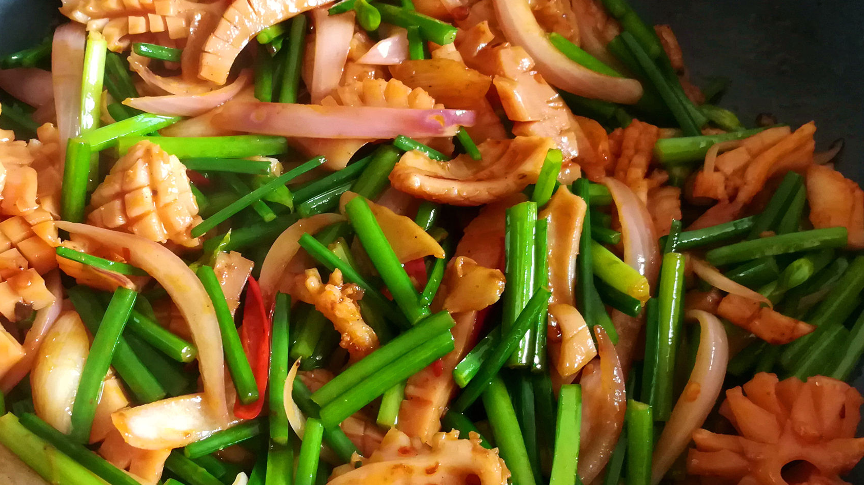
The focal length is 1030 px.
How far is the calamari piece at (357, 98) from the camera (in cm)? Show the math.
Endpoints: (308, 155), (420, 87)
Real size ≈ 3.7 cm
Size in the image = √((420 − 308)² + (155 − 87)²) = 131 px
Distance = focal length × real size / size in the image = 1030 × 3.7 / 131 = 29.1 cm
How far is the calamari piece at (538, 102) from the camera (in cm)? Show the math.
Endpoints: (494, 48), (568, 160)
Real size ≈ 3.8 cm
Size in the image = √((568 − 494)² + (160 − 48)²) = 134 px
Distance = focal length × real size / size in the image = 1030 × 3.8 / 134 = 29.2 cm
